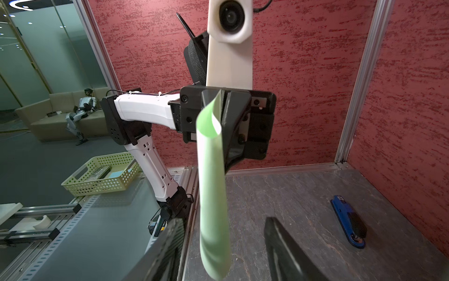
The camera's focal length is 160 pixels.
1. For a two-finger grasp, how wide is the blue stapler?
5.7cm
2. I'd like the distance from the camera to the blue stapler.
45.9cm
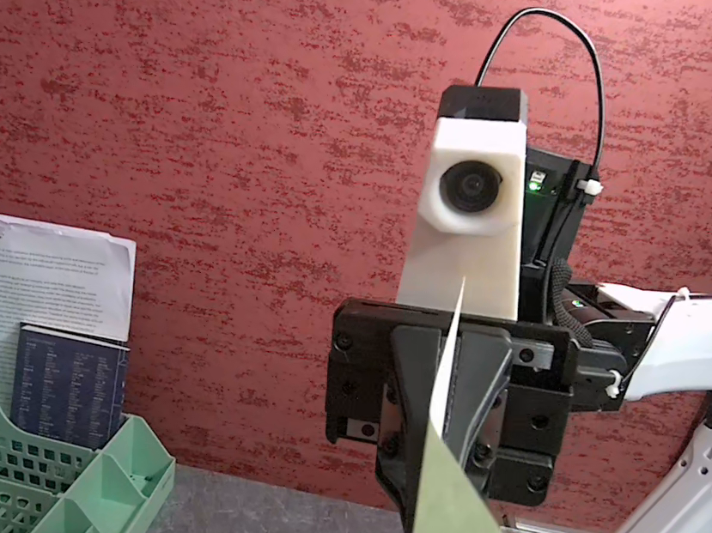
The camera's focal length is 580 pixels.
3. For a two-finger grasp, how wide is the dark blue booklet?
13.3cm
4. I'd like the distance from the camera to the dark blue booklet.
70.3cm
